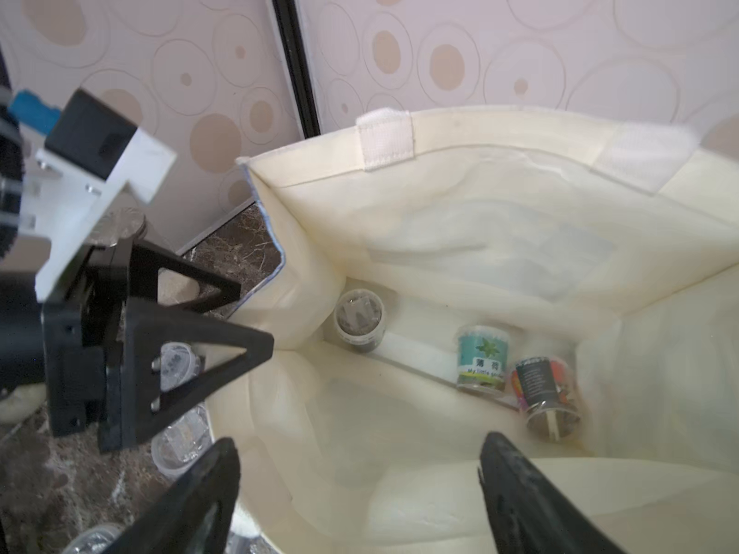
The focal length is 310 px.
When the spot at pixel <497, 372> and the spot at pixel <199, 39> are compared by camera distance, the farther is the spot at pixel <199, 39>.
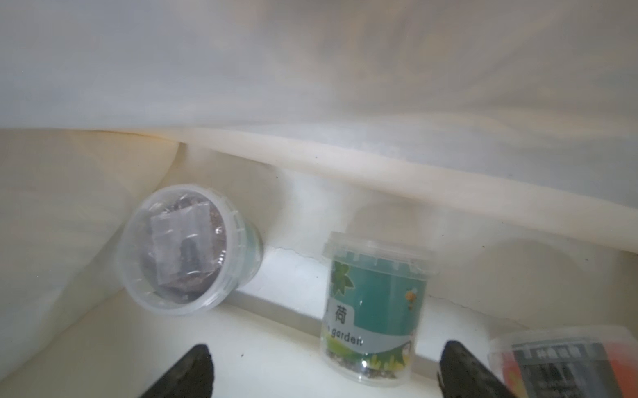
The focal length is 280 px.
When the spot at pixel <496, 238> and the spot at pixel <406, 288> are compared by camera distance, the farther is the spot at pixel <496, 238>.
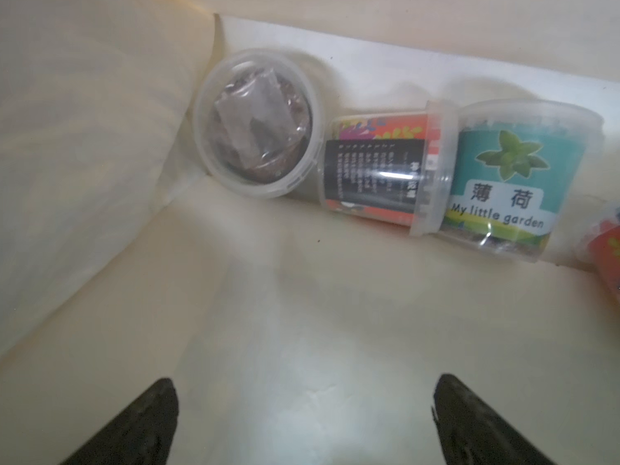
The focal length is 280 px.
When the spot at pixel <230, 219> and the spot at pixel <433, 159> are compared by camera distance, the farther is the spot at pixel <230, 219>.
